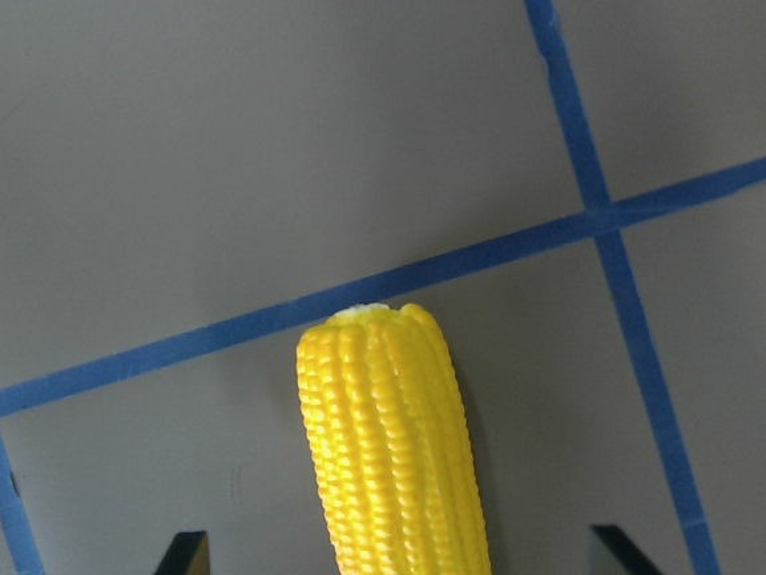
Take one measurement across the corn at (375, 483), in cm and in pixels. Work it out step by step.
Actual size ≈ 5.0 cm
Edges: (320, 495), (472, 463)
Apparent size = √((472 - 320)² + (495 - 463)²) = 155 px
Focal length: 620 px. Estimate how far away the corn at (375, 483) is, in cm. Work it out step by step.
Distance = focal length · actual size / apparent size = 620 · 5.0 / 155 = 20.0 cm
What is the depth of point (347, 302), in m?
0.222
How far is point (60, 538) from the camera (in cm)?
22.6
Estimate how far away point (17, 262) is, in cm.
22.2
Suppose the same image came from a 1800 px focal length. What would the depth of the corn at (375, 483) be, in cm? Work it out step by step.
Distance = focal length · actual size / apparent size = 1800 · 5.0 / 155 = 58.1 cm
